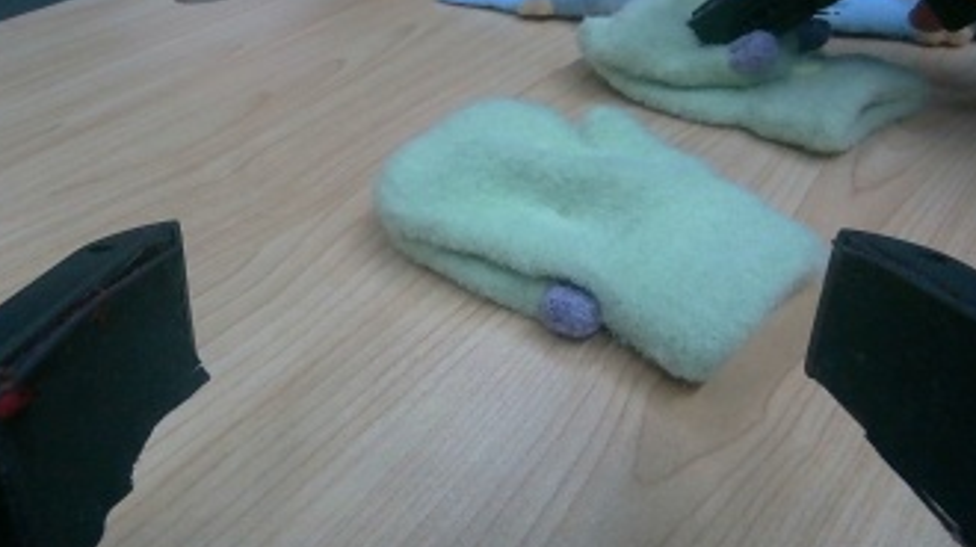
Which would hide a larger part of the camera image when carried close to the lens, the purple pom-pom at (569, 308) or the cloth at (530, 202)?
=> the cloth
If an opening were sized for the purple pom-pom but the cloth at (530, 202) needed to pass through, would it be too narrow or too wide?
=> too narrow
